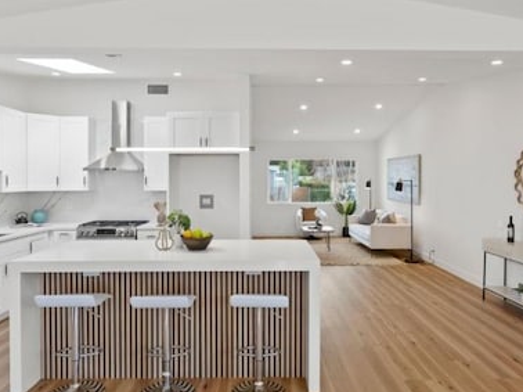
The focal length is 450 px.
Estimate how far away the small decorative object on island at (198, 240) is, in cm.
363.9
